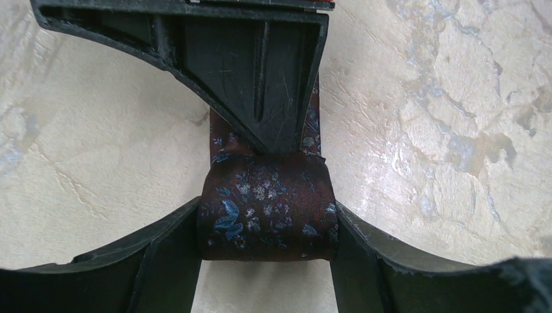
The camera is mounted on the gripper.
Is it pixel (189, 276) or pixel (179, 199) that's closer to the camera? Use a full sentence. Comparing how far pixel (189, 276) and pixel (179, 199) are from the camera, the nearer is pixel (189, 276).
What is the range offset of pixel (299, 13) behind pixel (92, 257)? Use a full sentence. Relative to the camera, pixel (299, 13) is deeper than pixel (92, 257) by 3.2 centimetres.
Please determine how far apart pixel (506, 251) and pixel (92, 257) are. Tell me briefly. The straight-line distance between pixel (506, 251) and pixel (92, 257) is 21.9 centimetres.
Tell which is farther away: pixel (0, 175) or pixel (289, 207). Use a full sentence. Of the pair pixel (0, 175) and pixel (289, 207), the one farther out is pixel (0, 175).
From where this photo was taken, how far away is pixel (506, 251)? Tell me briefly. The depth at pixel (506, 251) is 17.5 centimetres.
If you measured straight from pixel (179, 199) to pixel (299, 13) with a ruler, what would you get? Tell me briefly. Pixel (179, 199) and pixel (299, 13) sit about 12.0 centimetres from each other.
